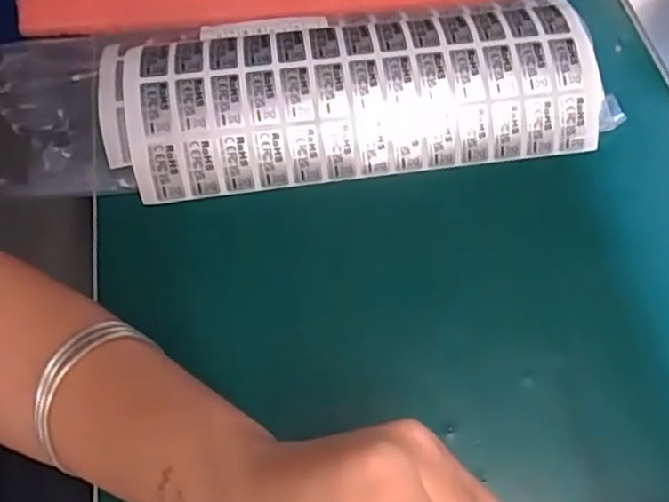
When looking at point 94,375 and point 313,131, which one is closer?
point 94,375

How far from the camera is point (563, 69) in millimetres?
362

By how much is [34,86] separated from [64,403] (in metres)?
0.208

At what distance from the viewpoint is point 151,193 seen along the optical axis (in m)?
0.362

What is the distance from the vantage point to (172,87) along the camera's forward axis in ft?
1.181

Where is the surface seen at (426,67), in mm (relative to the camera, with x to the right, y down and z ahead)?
(52, -104, 366)

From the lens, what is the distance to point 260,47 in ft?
1.216

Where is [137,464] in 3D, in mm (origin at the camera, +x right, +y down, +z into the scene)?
(-69, 75, 228)

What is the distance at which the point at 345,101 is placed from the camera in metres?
0.359

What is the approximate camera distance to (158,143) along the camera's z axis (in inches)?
13.96

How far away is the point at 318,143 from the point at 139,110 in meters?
0.097

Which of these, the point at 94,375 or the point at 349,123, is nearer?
the point at 94,375

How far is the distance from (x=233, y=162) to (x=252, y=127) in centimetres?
2.2

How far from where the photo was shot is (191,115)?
0.355 meters

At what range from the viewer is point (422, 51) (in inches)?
14.39

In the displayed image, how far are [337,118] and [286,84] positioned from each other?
3.4cm

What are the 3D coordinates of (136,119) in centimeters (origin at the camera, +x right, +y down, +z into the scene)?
(-10.6, -7.0, 35.5)

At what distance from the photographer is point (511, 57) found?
364 millimetres

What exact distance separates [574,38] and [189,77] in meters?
0.219

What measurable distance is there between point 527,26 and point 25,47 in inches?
11.78
